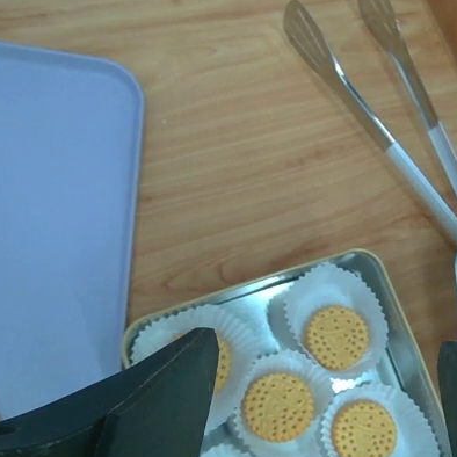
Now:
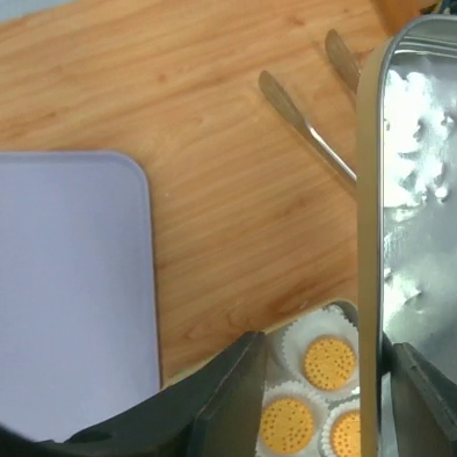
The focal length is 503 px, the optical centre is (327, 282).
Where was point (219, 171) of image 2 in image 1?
[229, 105]
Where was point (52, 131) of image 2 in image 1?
[40, 32]
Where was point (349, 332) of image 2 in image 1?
[364, 301]
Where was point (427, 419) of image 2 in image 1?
on the gripper
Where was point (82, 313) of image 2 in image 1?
[40, 238]
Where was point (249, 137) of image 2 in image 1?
[267, 76]
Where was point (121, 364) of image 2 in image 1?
[78, 307]
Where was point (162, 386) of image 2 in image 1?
[127, 342]
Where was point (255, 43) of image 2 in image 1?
out of view
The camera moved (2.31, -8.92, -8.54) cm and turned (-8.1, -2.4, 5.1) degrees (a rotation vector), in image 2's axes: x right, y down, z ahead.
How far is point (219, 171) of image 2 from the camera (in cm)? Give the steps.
Same point in image 1: (229, 105)
Lens distortion: small
Without the rotation = (229, 105) rotated by (8.1, 2.4, -5.1) degrees = (226, 32)
Shift in y = 32 − 171 = -139 px
Pixels from centre = 32 − 282 = -250 px
Depth = (focal length × move down − pixels from centre × move ahead) ÷ shift = (503 × (-8.92) − (-250) × (-8.54)) ÷ (-139) = (-4486.76 − 2135) ÷ (-139) = -6621.76 ÷ (-139) = 47.6 cm
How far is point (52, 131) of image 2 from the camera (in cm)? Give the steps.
Same point in image 1: (40, 32)
Lens distortion: too large to triangulate
Estimated depth ≈ 44.5 cm
